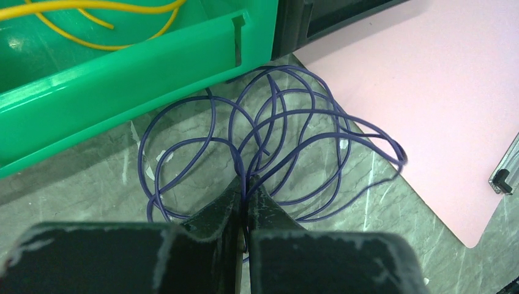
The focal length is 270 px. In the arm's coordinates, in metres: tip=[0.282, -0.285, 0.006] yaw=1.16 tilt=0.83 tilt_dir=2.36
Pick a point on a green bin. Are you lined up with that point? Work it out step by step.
Green bin: pixel (122, 67)
Where the gripper would land if it went straight down: (245, 177)
Error right in the picture ≈ -0.057 m
Error up in the picture ≈ 0.051 m
Picture right, in the arm's axes = (cos(yaw), sin(yaw)) = (cos(1.16), sin(1.16)) = (0.399, 0.917)
Picture up, in the arm's axes = (-sin(yaw), cos(yaw)) = (-0.917, 0.399)
Move = error right × picture right + error up × picture up = -0.057 × (0.399, 0.917) + 0.051 × (-0.917, 0.399) = (-0.070, -0.032) m
New position = tip + move = (0.282, -0.285) + (-0.070, -0.032) = (0.212, -0.317) m
Length of the move = √((-0.070)² + (-0.032)²) = 0.077 m
Lined up (within 0.02 m)? 0.077 ≥ 0.02, so no
